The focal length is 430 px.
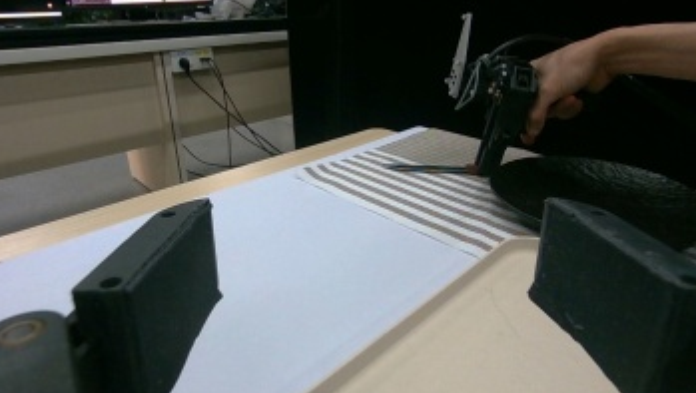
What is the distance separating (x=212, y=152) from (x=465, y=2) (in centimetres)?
163.9

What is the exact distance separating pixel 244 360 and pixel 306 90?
1263 mm

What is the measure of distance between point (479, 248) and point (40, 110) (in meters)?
1.465

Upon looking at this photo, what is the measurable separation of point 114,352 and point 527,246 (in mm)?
372

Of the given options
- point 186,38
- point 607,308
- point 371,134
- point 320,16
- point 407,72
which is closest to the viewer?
point 607,308

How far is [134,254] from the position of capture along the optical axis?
2.95 inches

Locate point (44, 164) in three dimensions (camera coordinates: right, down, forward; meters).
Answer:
(-0.986, -0.104, 1.386)

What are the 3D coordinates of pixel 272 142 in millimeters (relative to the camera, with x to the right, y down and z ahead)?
(-429, -305, 2448)

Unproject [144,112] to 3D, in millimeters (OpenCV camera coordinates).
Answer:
(-746, -307, 1572)

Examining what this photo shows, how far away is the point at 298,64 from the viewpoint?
1.423 meters

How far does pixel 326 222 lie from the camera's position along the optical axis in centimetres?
44.0

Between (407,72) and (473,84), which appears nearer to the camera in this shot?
(473,84)

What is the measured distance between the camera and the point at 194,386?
258 millimetres

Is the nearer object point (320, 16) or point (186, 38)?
point (320, 16)

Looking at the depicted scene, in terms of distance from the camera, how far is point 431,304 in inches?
12.22

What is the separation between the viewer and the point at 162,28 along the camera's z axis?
1497 mm

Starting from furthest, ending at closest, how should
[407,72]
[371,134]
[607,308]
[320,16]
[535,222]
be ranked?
[320,16]
[407,72]
[371,134]
[535,222]
[607,308]

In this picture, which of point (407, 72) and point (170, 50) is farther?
point (170, 50)

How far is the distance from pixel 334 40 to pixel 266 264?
42.00 inches

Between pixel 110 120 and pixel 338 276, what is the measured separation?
143.6 cm

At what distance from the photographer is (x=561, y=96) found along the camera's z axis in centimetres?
47.0

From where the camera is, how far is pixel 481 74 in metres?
0.466

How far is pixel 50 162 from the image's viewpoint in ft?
4.581
